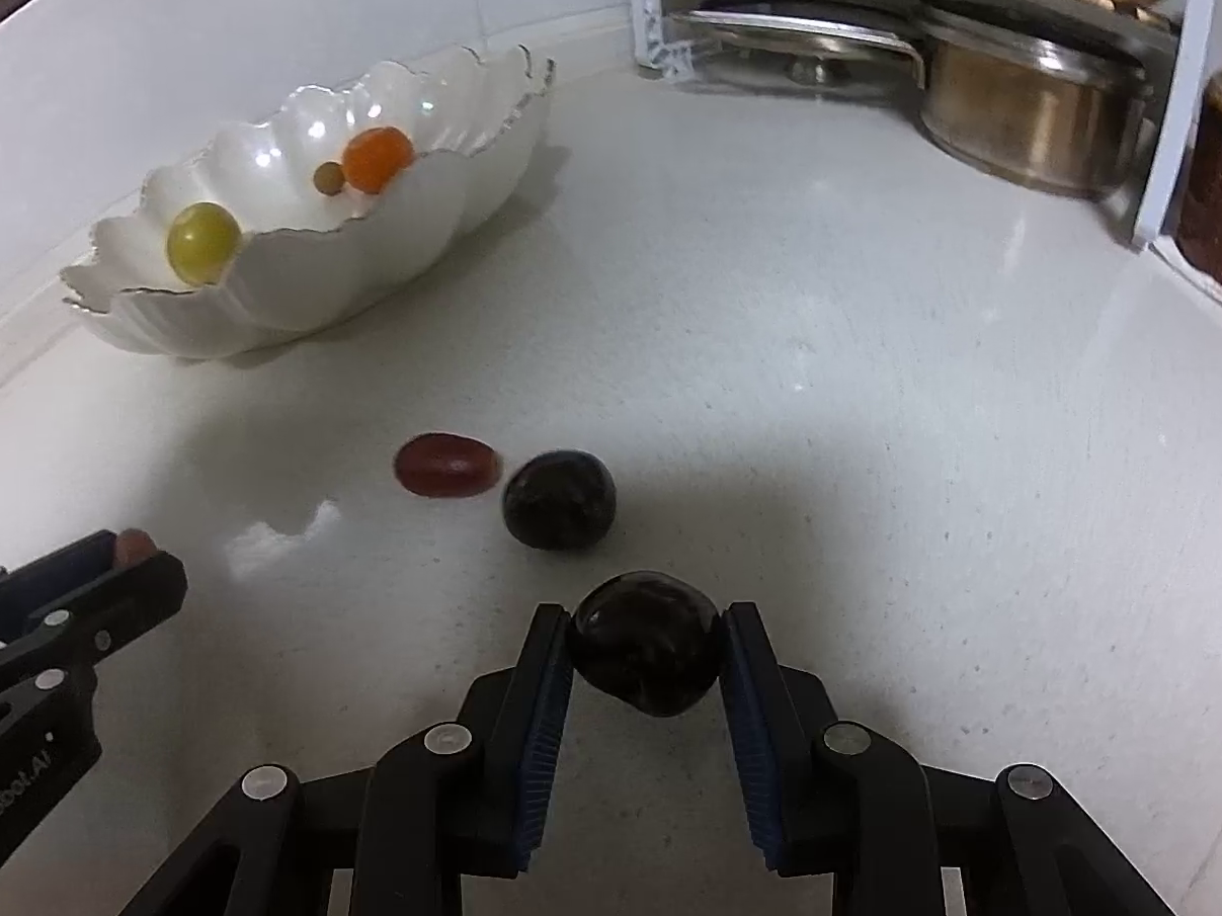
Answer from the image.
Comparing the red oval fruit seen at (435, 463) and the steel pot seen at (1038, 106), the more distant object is the steel pot.
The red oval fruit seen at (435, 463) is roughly 1.9 cm across.
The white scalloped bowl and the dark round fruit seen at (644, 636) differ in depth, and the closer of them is the dark round fruit.
